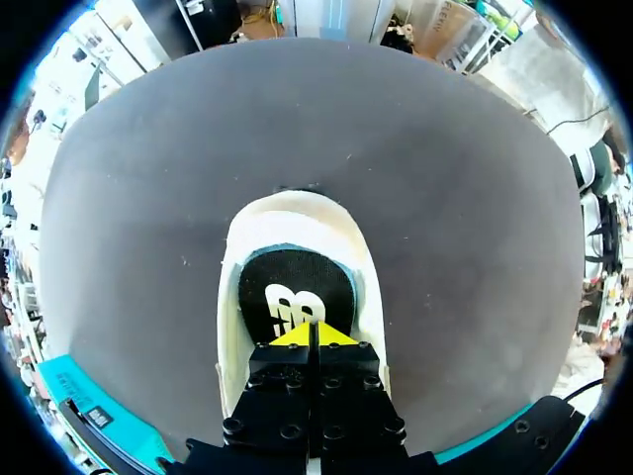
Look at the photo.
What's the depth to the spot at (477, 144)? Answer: 7.6in
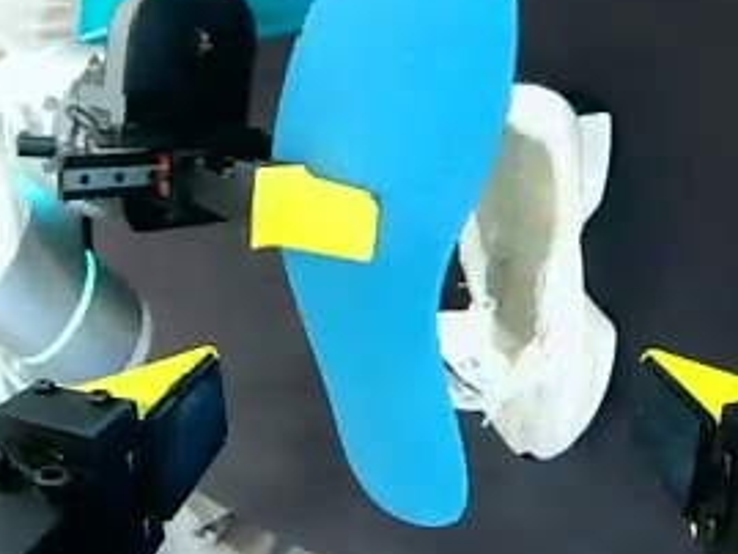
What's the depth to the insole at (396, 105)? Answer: 6.8in
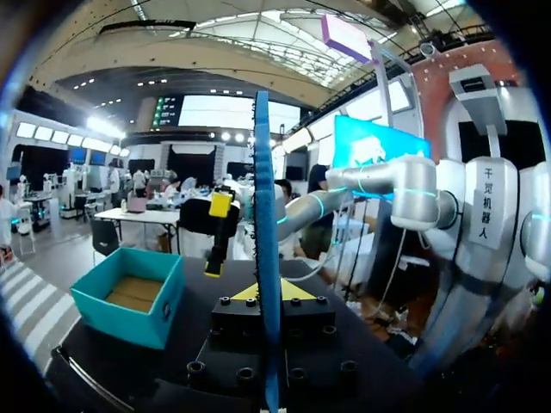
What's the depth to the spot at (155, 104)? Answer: 196.0in
